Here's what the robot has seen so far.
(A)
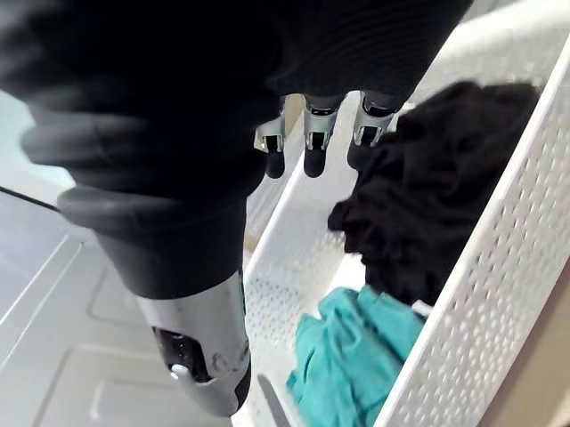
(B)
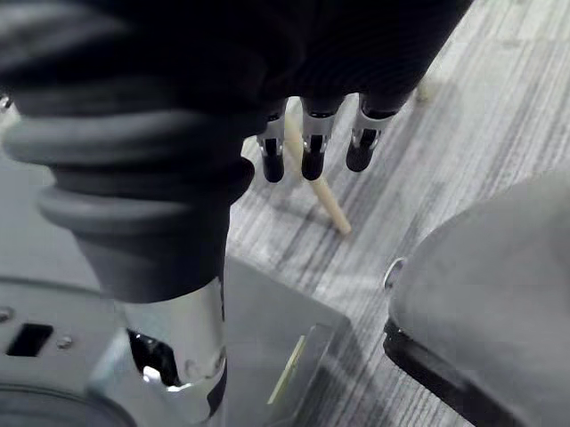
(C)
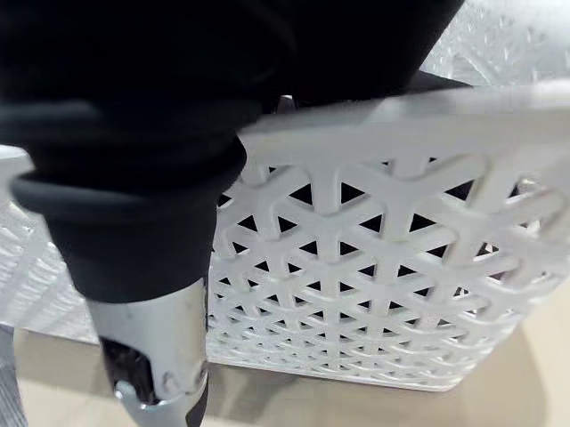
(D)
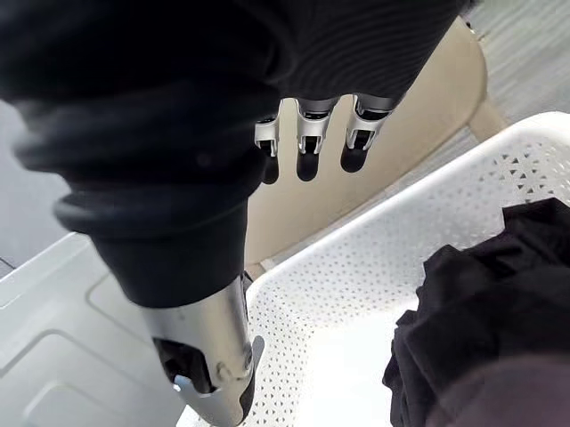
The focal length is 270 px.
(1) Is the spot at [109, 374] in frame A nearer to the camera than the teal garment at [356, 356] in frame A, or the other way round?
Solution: the teal garment at [356, 356] in frame A
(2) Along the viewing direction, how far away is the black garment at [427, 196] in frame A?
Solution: 257 millimetres
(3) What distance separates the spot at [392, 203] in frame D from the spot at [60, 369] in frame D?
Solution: 448 millimetres
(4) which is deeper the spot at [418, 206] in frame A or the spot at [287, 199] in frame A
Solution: the spot at [287, 199] in frame A
